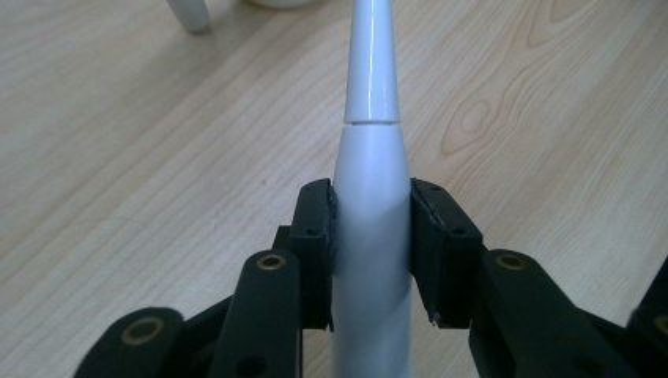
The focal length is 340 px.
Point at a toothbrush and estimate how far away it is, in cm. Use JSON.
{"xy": [372, 178], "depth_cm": 9.3}
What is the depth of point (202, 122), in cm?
18.8
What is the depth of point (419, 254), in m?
0.091
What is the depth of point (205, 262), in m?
0.171
